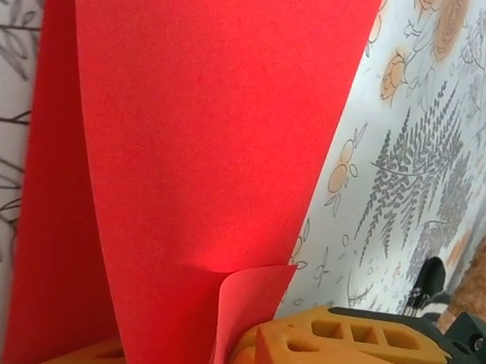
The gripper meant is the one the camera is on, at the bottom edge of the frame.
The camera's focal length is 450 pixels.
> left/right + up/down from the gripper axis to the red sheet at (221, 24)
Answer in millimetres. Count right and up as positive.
[2, 63]
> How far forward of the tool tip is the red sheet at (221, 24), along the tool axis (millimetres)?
21
